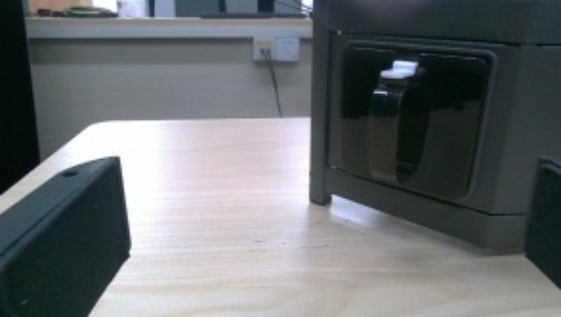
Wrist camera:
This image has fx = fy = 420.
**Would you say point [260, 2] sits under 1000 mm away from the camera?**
no

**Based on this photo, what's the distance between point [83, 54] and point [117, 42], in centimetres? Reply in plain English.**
The direct distance between point [83, 54] and point [117, 42] works out to 13.0 cm.

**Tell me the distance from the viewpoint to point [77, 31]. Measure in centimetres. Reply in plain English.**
Seen from the camera, point [77, 31] lies at a depth of 143.4 cm.

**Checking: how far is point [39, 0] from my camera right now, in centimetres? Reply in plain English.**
Point [39, 0] appears at a camera distance of 336.8 cm.

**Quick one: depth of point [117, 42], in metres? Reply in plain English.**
The range from the camera to point [117, 42] is 1.485 m.

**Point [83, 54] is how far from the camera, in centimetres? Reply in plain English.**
The distance from the camera to point [83, 54] is 148.3 cm.

